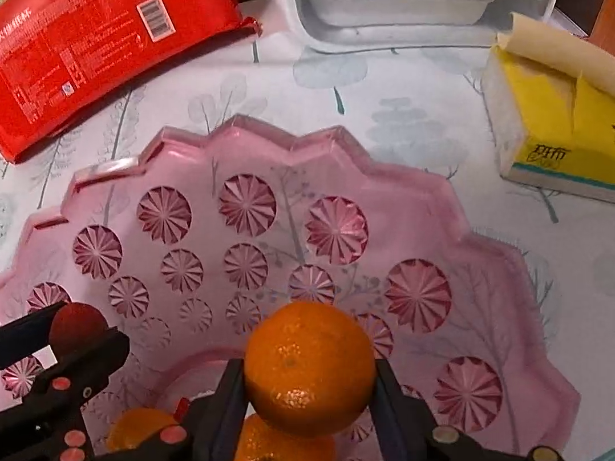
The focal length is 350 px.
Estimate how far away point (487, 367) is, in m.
0.11
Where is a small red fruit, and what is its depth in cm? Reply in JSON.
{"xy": [76, 326], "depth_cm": 13.0}
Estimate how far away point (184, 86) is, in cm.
26.4
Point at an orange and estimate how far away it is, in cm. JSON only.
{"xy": [307, 364], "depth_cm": 9.9}
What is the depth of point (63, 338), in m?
0.13
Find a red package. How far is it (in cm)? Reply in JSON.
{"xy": [108, 35], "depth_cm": 21.2}
